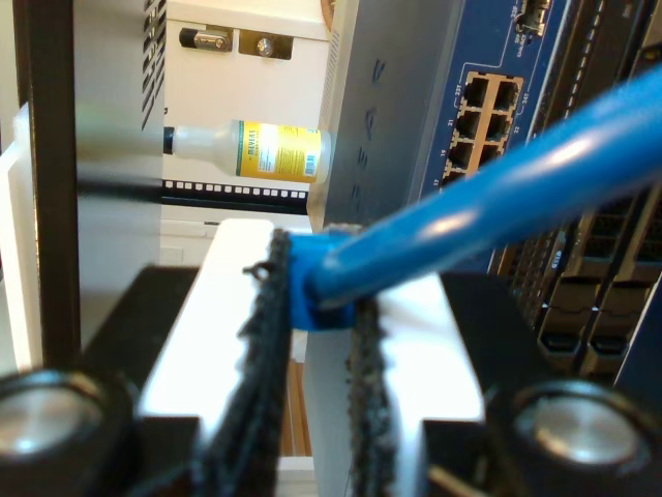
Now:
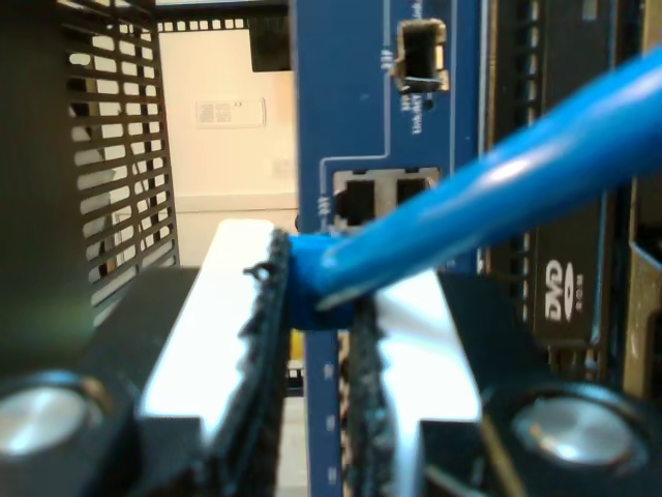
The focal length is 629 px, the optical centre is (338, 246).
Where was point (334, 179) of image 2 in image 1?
[467, 75]
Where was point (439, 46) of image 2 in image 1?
[543, 9]
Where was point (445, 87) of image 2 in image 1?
[540, 34]
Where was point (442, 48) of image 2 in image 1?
[544, 11]
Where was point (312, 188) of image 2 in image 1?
[455, 78]
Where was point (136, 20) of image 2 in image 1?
out of view
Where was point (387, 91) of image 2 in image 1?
[510, 30]
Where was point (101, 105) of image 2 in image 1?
out of view
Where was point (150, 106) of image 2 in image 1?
out of view
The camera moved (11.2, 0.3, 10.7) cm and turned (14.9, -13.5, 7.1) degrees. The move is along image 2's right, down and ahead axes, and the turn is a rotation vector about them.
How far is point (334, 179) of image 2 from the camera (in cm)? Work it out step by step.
Match in image 1: (467, 75)
Lens distortion: small
With the camera's turn undone = (467, 75) rotated by (-14.9, 13.5, -7.1) degrees = (610, 212)
Shift in x = 610 - 334 = 276 px
Pixels from centre = 610 - 338 = 272 px
Depth = (focal length * move right - pixels from centre * move ahead) / shift = (629 * 11.2 - 272 * 10.7) / 276 = (7044.8 - 2910.4) / 276 = 4134.4 / 276 = 15.0 cm
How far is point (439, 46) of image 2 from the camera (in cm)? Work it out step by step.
Match in image 1: (543, 9)
Lens distortion: small
With the camera's turn undone = (543, 9) rotated by (-14.9, 13.5, -7.1) degrees = (679, 135)
Shift in x = 679 - 439 = 240 px
Pixels from centre = 679 - 338 = 341 px
Depth = (focal length * move right - pixels from centre * move ahead) / shift = (629 * 11.2 - 341 * 10.7) / 240 = (7044.8 - 3648.7) / 240 = 3396.1 / 240 = 14.2 cm
